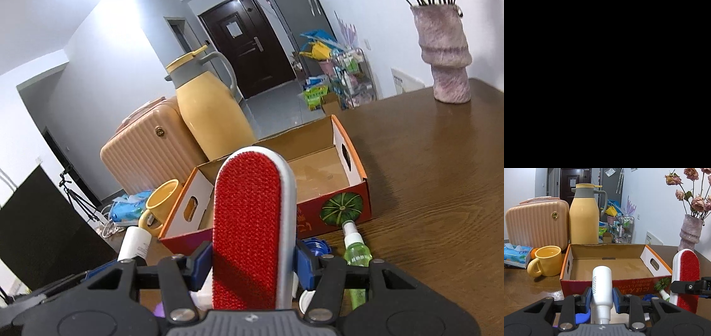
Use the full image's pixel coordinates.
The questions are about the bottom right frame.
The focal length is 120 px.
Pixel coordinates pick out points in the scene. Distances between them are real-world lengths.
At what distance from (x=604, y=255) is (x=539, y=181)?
2.828m

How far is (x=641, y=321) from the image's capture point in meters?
0.063

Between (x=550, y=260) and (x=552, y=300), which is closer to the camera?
(x=552, y=300)

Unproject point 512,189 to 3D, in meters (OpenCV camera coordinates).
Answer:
(-2.104, -1.462, 1.897)

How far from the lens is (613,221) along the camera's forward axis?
2.609m

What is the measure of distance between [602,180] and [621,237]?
5.136 ft

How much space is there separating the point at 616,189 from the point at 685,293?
3.091 metres

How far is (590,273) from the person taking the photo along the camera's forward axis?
0.427m

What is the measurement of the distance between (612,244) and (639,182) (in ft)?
5.831

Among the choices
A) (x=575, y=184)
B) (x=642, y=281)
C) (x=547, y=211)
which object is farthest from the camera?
(x=575, y=184)

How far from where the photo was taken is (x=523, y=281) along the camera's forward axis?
1.122ft

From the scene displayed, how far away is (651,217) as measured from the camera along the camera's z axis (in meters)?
1.527

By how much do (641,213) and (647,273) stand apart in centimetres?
158.5

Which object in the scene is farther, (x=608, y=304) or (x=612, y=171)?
(x=612, y=171)

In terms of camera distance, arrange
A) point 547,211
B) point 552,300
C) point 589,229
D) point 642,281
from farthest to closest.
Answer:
point 589,229
point 547,211
point 642,281
point 552,300

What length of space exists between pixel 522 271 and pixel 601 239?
94.32 inches

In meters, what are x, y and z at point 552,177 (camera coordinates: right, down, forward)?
(-1.764, -2.480, 3.194)

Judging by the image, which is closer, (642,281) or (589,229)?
(642,281)

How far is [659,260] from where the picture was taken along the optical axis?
0.422m

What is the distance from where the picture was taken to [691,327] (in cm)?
4.7

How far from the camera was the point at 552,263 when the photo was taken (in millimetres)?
373

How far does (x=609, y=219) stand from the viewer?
2.775 metres

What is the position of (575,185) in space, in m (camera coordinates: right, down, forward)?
(-1.180, -2.511, 4.021)
